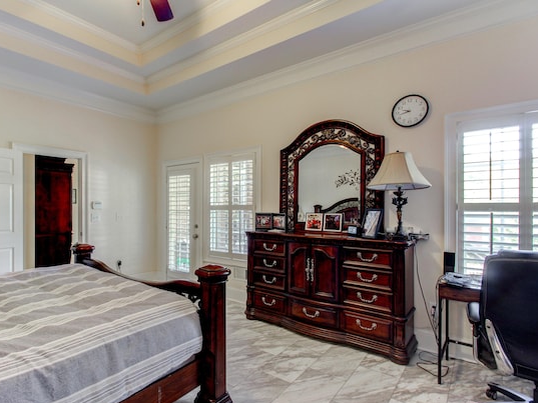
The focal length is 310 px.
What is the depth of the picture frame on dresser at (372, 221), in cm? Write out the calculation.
Opposite edges: (375, 208), (368, 238)
Actual size ≈ 28.3 cm
Apparent size = √((375 - 368)² + (238 - 208)²) = 31 px
Depth = focal length × actual size / apparent size = 310 × 28.3 / 31 = 283.0 cm
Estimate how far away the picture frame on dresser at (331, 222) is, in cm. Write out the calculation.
Opposite edges: (323, 222), (343, 222)
Actual size ≈ 21.7 cm
Apparent size = 343 - 323 = 20 px
Depth = focal length × actual size / apparent size = 310 × 21.7 / 20 = 336.4 cm
